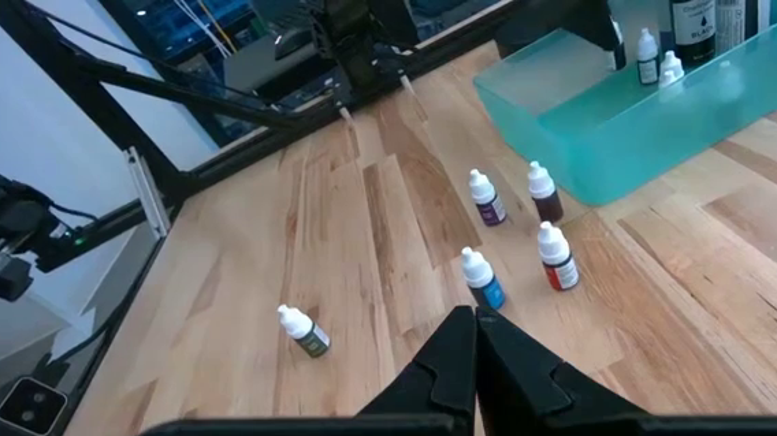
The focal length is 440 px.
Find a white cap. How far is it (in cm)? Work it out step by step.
Location: (542, 186)
Opposite edges: (540, 164), (543, 198)
Size in pixels = sqrt((543 - 540)^2 + (198 - 164)^2) = 34 px
Actual size: about 2.4 cm
Distance from the camera = focal length * actual size / size in pixels = 440 * 2.4 / 34 = 31.1 cm
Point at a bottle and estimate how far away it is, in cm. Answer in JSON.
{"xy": [298, 325], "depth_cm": 31.0}
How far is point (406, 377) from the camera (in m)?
0.068
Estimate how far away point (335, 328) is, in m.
0.344
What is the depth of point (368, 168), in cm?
53.3
